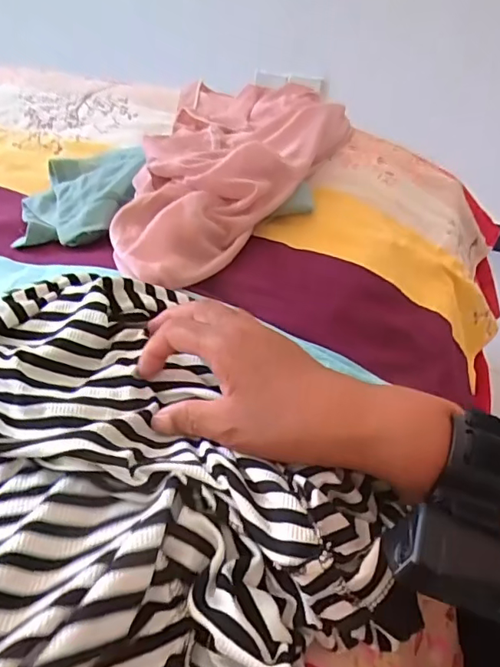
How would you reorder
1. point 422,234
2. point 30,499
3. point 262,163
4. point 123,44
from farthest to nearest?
1. point 123,44
2. point 422,234
3. point 262,163
4. point 30,499

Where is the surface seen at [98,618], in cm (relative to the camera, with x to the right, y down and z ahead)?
(-6.2, 11.7, 21.5)

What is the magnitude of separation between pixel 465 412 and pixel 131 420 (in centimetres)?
18.6

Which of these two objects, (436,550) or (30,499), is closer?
(436,550)

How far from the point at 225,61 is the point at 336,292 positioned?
0.76 meters

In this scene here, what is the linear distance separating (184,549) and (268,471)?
56 mm

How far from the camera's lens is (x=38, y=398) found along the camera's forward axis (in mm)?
318

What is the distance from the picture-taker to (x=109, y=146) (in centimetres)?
60.2

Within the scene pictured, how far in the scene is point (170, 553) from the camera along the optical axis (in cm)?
25.7

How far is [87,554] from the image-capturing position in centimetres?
24.7

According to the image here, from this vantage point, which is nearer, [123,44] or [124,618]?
[124,618]

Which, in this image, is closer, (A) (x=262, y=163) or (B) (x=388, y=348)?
(B) (x=388, y=348)

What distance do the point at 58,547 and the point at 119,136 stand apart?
498 millimetres

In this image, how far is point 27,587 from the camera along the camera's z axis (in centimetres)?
23.0

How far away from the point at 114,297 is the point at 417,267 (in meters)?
0.30

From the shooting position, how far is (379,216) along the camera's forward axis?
553 millimetres

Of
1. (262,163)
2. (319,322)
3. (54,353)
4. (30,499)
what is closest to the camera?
(30,499)

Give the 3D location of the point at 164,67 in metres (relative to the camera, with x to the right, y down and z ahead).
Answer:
(-0.190, -0.591, 1.166)

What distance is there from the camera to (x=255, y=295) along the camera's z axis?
0.44m

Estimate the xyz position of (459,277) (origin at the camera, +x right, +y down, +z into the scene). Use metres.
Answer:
(0.216, -0.057, 0.541)

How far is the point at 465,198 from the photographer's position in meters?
0.68

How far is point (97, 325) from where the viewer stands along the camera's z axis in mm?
349

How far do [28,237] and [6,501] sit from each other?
287mm
